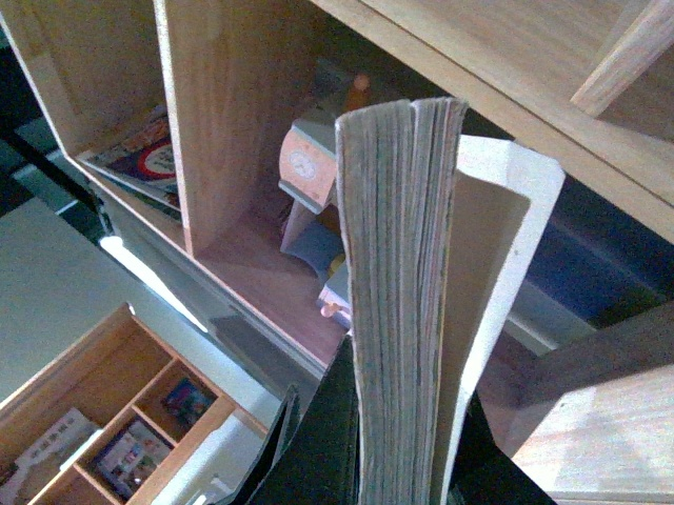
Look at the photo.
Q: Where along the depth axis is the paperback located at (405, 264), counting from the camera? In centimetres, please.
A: 6.7 cm
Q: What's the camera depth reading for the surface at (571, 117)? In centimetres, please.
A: 23.5 cm
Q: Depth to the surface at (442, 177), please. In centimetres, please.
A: 6.5 cm
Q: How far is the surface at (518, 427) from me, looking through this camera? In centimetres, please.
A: 73.1 cm
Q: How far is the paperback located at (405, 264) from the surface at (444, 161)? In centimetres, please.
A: 1.7 cm
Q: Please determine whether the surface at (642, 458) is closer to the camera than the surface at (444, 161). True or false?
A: false
